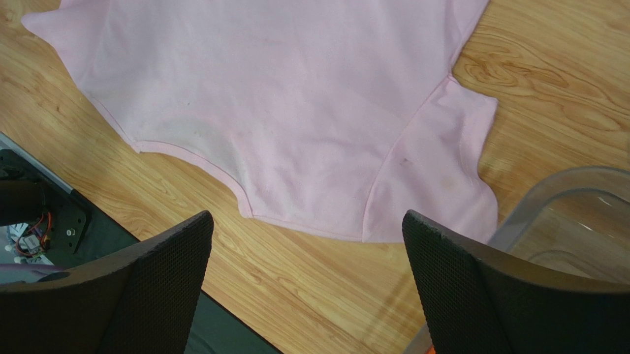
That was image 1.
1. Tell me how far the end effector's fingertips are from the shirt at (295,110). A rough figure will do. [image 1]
Estimated at 21 centimetres.
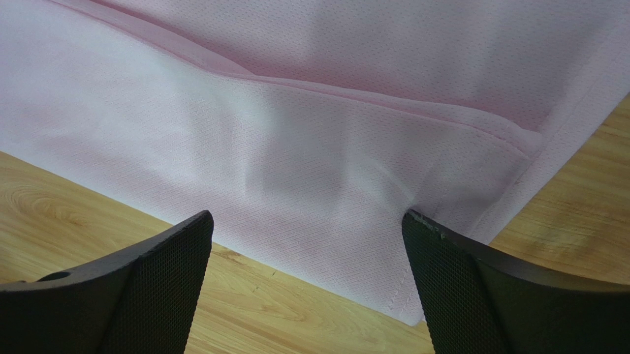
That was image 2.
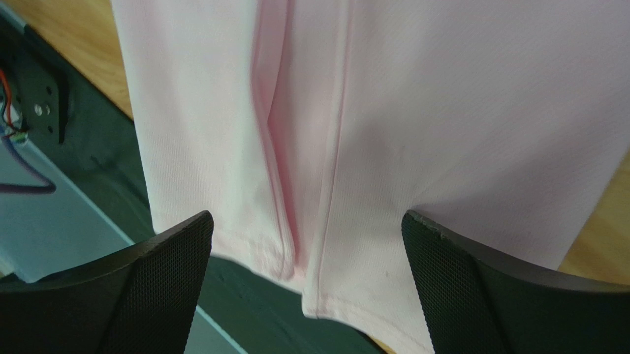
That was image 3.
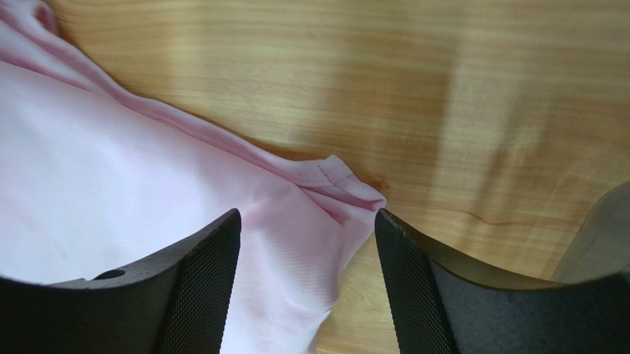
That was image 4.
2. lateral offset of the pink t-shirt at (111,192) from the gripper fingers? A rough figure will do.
Around 12 centimetres left.
